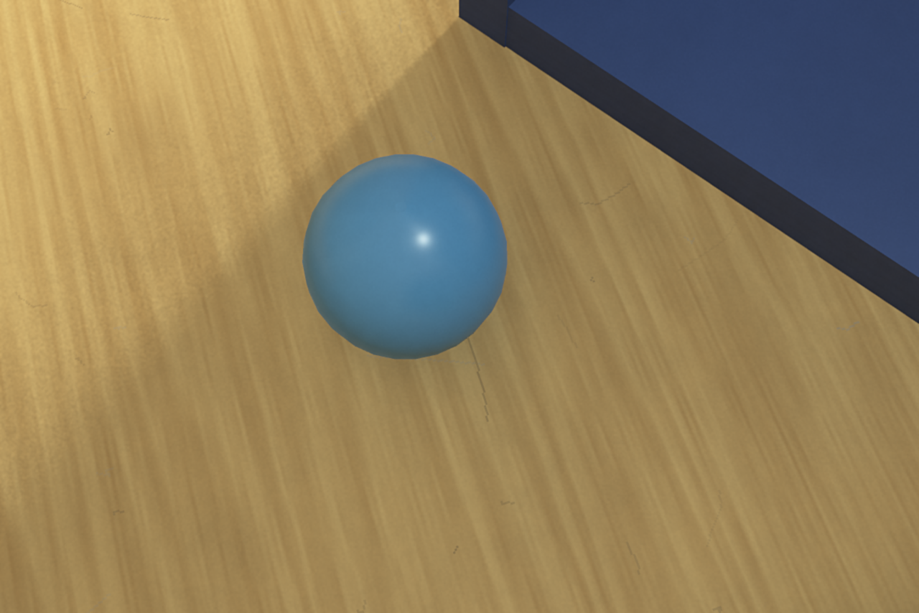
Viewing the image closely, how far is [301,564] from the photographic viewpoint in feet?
0.714

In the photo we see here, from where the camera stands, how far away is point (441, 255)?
202mm

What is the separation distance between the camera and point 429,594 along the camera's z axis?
0.706 ft

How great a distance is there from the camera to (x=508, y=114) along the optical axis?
0.263 metres

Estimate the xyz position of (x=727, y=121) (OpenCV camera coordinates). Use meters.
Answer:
(0.062, -0.043, 0.244)

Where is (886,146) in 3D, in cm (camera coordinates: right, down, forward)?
(9.7, -3.7, 24.1)

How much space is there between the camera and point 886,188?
0.777 feet

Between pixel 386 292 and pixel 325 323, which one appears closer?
pixel 386 292

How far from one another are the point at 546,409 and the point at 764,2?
0.376 ft

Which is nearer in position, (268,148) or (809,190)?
(809,190)

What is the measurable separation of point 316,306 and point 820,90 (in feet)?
0.421

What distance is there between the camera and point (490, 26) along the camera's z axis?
26.8 centimetres

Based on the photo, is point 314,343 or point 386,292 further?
point 314,343

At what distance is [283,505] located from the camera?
0.222 m

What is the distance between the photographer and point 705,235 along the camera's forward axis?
0.249 metres

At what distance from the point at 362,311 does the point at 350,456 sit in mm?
38

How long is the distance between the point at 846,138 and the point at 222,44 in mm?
155

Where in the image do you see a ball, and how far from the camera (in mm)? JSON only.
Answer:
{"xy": [405, 256], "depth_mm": 201}
